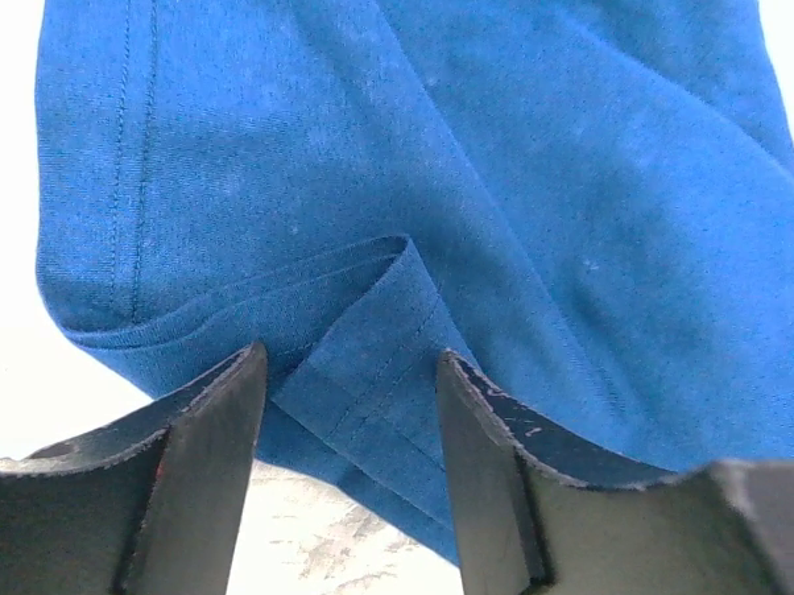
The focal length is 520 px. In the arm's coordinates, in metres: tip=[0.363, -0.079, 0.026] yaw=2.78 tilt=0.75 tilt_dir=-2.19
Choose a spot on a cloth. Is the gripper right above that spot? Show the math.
Cloth: at (369, 176)
Where the gripper would land: (349, 360)
Error right in the picture ≈ 0.006 m
Error up in the picture ≈ 0.052 m
Picture right, in the arm's axes = (cos(yaw), sin(yaw)) = (cos(2.78), sin(2.78)) = (-0.935, 0.354)
Picture up, in the arm's axes = (-sin(yaw), cos(yaw)) = (-0.354, -0.935)
Move = error right × picture right + error up × picture up = 0.006 × (-0.935, 0.354) + 0.052 × (-0.354, -0.935) = (-0.024, -0.046) m
Target = tip + move = (0.363, -0.079) + (-0.024, -0.046) = (0.339, -0.125) m
Distance to move = √((-0.024)² + (-0.046)²) = 0.052 m
Lined up (within 0.02 m)? 0.052 ≥ 0.02, so no
